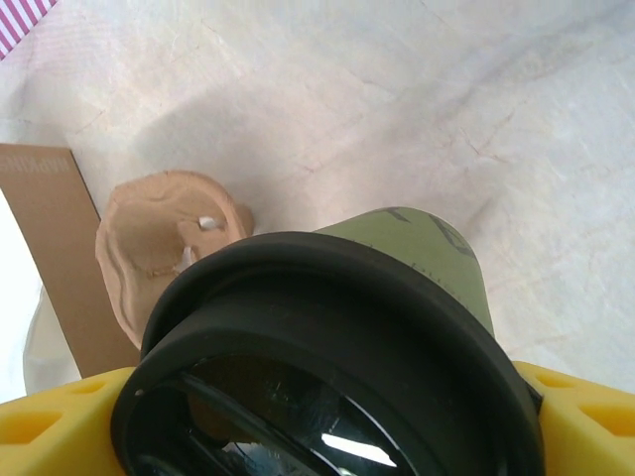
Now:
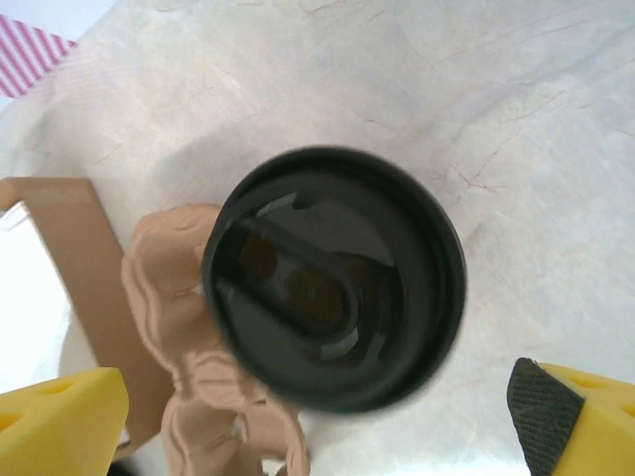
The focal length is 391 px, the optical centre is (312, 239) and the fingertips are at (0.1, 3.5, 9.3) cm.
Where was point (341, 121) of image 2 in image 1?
[336, 83]
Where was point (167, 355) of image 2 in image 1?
[141, 337]
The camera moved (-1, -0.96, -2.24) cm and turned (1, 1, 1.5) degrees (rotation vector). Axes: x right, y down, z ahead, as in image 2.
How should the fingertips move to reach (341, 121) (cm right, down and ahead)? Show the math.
In image 1: (336, 83)
Lens distortion: small
Without the rotation = (336, 83) rotated by (-1, -1, -1.5) degrees = (325, 91)
Parallax in y = 91 − 121 = -30 px
Pixels from centre = 91 − 239 = -148 px
Depth = (focal length × move down − pixels from centre × move ahead) ÷ parallax = (391 × (-0.96) − (-148) × (-2.24)) ÷ (-30) = (-375.36 − 331.52) ÷ (-30) = -706.88 ÷ (-30) = 23.6 cm
Right of the camera = (x − centre x) × depth ÷ focal length = (341 − 312) × 23.6 ÷ 391 = 1.8 cm
Down from the camera = (y − centre y) × depth ÷ focal length = (121 − 239) × 23.6 ÷ 391 = -7.1 cm
From the fingertips = (right, down, depth) − fingertips = (1.8, -7.1, 23.6) − (0.1, 3.5, 9.3) = (1.7, -10.6, 14.3) cm
Would the fingertips close on that exact spot? no
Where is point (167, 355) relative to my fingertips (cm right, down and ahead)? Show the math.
In image 1: (141, 337)
Lens distortion: small
Without the rotation = (141, 337) rotated by (-1, -1, -1.5) degrees = (135, 350)
Parallax in x = 135 − 167 = -32 px
Pixels from centre = 135 − 312 = -177 px
Depth = (focal length × move right − pixels from centre × move ahead) ÷ parallax = (391 × (-1) − (-177) × (-2.24)) ÷ (-32) = (-391 − 396.48) ÷ (-32) = -787.48 ÷ (-32) = 24.6 cm
Right of the camera = (x − centre x) × depth ÷ focal length = (167 − 312) × 24.6 ÷ 391 = -9.1 cm
Down from the camera = (y − centre y) × depth ÷ focal length = (355 − 239) × 24.6 ÷ 391 = 7.3 cm
From the fingertips = (right, down, depth) − fingertips = (-9.1, 7.3, 24.6) − (0.1, 3.5, 9.3) = (-9.2, 3.8, 15.3) cm
Would the fingertips close on that exact spot? no
